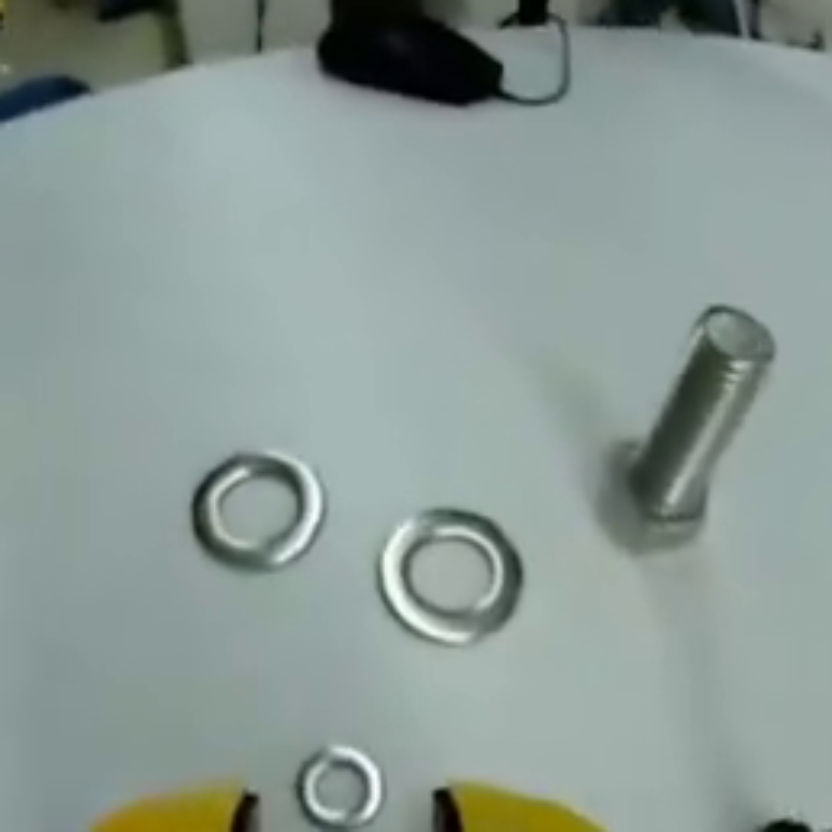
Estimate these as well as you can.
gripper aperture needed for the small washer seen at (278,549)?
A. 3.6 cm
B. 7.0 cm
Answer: A. 3.6 cm
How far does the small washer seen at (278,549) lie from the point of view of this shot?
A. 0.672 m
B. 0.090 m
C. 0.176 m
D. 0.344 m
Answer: C. 0.176 m
